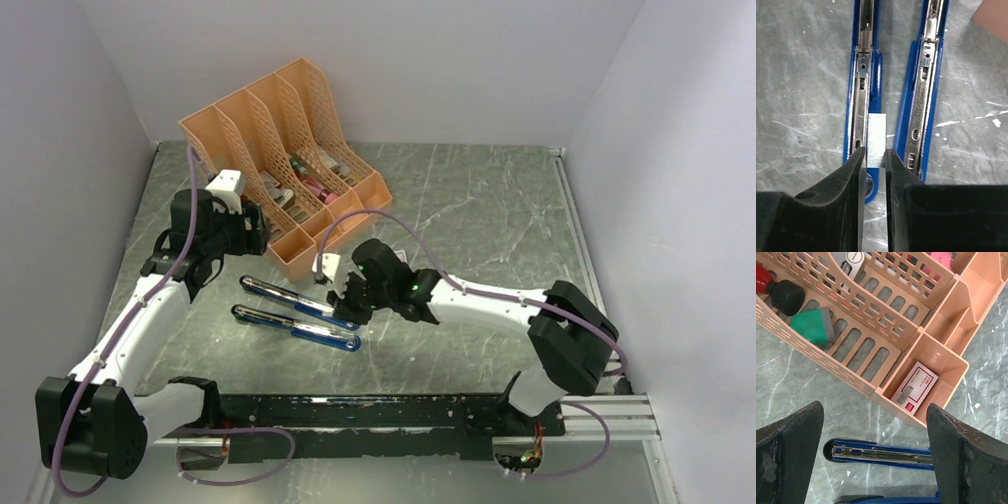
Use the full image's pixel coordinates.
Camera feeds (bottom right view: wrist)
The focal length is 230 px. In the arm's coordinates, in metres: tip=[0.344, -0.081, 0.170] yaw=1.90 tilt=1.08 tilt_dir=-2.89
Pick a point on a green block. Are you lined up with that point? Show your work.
Green block: at (813, 326)
Spot straight below the gripper: (861, 414)
Gap right in the picture ≈ -0.065 m
Gap up in the picture ≈ 0.109 m
Picture right, in the arm's axes = (cos(yaw), sin(yaw)) = (cos(1.90), sin(1.90)) = (-0.323, 0.946)
Picture up, in the arm's axes = (-sin(yaw), cos(yaw)) = (-0.946, -0.323)
Move = gap right * picture right + gap up * picture up = -0.065 * (-0.323, 0.946) + 0.109 * (-0.946, -0.323) = (-0.082, -0.097) m
Goal = tip + move = (0.344, -0.081) + (-0.082, -0.097) = (0.262, -0.178) m
Distance to move = sqrt((-0.082)^2 + (-0.097)^2) = 0.127 m
Lined up (within 0.02 m)? 0.127 >= 0.02, so no
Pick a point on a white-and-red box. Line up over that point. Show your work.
White-and-red box: at (915, 386)
Spot straight below the gripper: (861, 414)
Gap right in the picture ≈ 0.071 m
Gap up in the picture ≈ 0.037 m
Picture right, in the arm's axes = (cos(yaw), sin(yaw)) = (cos(1.90), sin(1.90)) = (-0.323, 0.946)
Picture up, in the arm's axes = (-sin(yaw), cos(yaw)) = (-0.946, -0.323)
Move = gap right * picture right + gap up * picture up = 0.071 * (-0.323, 0.946) + 0.037 * (-0.946, -0.323) = (-0.058, 0.055) m
Goal = tip + move = (0.344, -0.081) + (-0.058, 0.055) = (0.286, -0.026) m
Distance to move = sqrt((-0.058)^2 + 0.055^2) = 0.080 m
Lined up before the move (within 0.02 m)? 0.080 >= 0.02, so no
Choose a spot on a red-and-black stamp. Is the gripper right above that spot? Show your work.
Red-and-black stamp: at (769, 286)
Spot straight below the gripper: (861, 414)
Gap right in the picture ≈ -0.121 m
Gap up in the picture ≈ 0.153 m
Picture right, in the arm's axes = (cos(yaw), sin(yaw)) = (cos(1.90), sin(1.90)) = (-0.323, 0.946)
Picture up, in the arm's axes = (-sin(yaw), cos(yaw)) = (-0.946, -0.323)
Move = gap right * picture right + gap up * picture up = -0.121 * (-0.323, 0.946) + 0.153 * (-0.946, -0.323) = (-0.106, -0.164) m
Goal = tip + move = (0.344, -0.081) + (-0.106, -0.164) = (0.238, -0.245) m
Distance to move = sqrt((-0.106)^2 + (-0.164)^2) = 0.195 m
Lined up (within 0.02 m)? 0.195 >= 0.02, so no
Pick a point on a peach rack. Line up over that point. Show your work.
Peach rack: at (955, 302)
Spot straight below the gripper: (861, 414)
Gap right in the picture ≈ 0.116 m
Gap up in the picture ≈ 0.143 m
Picture right, in the arm's axes = (cos(yaw), sin(yaw)) = (cos(1.90), sin(1.90)) = (-0.323, 0.946)
Picture up, in the arm's axes = (-sin(yaw), cos(yaw)) = (-0.946, -0.323)
Move = gap right * picture right + gap up * picture up = 0.116 * (-0.323, 0.946) + 0.143 * (-0.946, -0.323) = (-0.173, 0.064) m
Goal = tip + move = (0.344, -0.081) + (-0.173, 0.064) = (0.171, -0.017) m
Distance to move = sqrt((-0.173)^2 + 0.064^2) = 0.184 m
Lined up before the move (within 0.02 m)? 0.184 >= 0.02, so no
